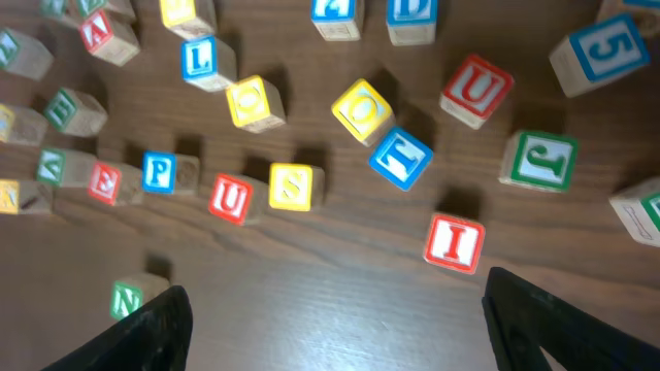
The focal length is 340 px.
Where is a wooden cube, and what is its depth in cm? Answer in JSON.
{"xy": [74, 112], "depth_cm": 28.8}
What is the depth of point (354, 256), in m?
0.247
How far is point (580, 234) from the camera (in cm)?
20.7
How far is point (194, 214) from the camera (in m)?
0.286
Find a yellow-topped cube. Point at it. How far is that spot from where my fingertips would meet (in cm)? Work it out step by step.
Where the fingertips would meet: pixel (325, 307), depth ≈ 9.5 cm
Yellow-topped cube: pixel (361, 108), depth ≈ 21.7 cm
Ahead = object depth - fingertip depth = 21.7 - 9.5 = 12.2 cm
Right of the fingertips ≈ 2.3 cm
Down from the fingertips ≈ -8.4 cm
Total distance = √(ahead² + right² + down²) = √(12.2² + 2.3² + (-8.4)²) = 15.0 cm
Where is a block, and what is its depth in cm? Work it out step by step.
Pixel: (480, 86)
Opposite edges: (454, 76), (497, 106)
Span in pixels = √((497 - 454)² + (106 - 76)²) = 52 px
Real span ≈ 3.1 cm
Depth = focal length × real span / span in pixels = 340 × 3.1 / 52 = 20.3 cm
